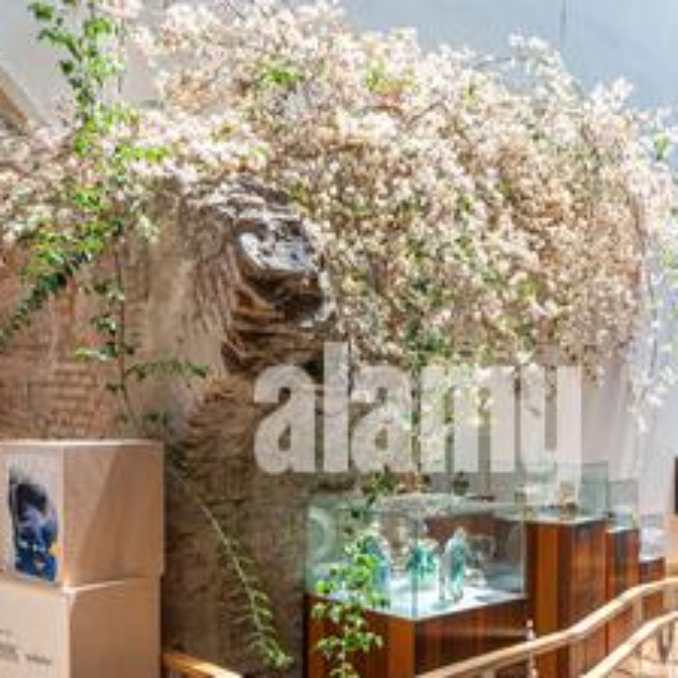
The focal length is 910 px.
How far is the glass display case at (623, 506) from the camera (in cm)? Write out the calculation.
Edge pixels: (623, 479), (625, 527)
True size ≈ 39.7 cm
Size in the image = √((625 - 623)² + (527 - 479)²) = 48 px
Depth = focal length × true size / size in the image = 910 × 39.7 / 48 = 752.6 cm
